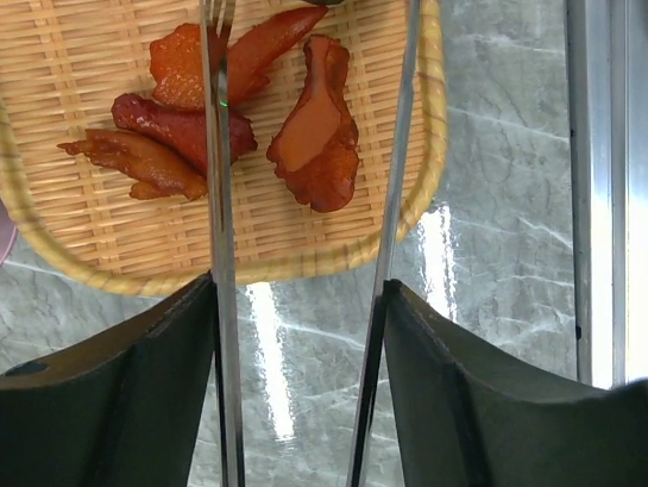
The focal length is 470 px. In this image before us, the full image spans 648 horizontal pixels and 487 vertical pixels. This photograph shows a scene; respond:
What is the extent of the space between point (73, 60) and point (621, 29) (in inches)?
9.93

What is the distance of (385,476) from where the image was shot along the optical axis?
26.6 centimetres

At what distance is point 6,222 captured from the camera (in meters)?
0.221

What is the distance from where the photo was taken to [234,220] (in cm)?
21.5

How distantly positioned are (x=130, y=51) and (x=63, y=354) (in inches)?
6.44

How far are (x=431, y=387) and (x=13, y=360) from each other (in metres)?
0.247

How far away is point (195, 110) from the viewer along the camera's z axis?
0.199m

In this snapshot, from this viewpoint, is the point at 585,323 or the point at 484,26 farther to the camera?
the point at 585,323

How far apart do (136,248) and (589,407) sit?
207 millimetres

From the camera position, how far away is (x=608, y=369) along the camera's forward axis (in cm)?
25.4

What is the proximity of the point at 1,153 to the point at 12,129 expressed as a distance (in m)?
0.011

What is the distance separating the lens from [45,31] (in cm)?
19.6

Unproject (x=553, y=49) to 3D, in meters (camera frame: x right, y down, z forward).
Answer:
(0.108, -0.091, 0.216)

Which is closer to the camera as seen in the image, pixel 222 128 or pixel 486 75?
pixel 222 128

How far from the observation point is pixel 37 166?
0.205 metres

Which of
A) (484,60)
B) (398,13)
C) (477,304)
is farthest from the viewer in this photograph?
(477,304)

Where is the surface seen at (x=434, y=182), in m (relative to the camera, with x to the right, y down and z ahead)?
(0.049, -0.027, 0.204)

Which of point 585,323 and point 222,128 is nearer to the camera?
point 222,128

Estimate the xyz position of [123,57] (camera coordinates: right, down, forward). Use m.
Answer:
(-0.090, -0.083, 0.204)

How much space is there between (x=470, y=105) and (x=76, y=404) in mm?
208

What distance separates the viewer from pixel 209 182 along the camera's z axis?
205mm

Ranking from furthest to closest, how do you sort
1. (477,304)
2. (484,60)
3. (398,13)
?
(477,304) > (484,60) > (398,13)

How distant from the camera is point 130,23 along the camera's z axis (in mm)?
201
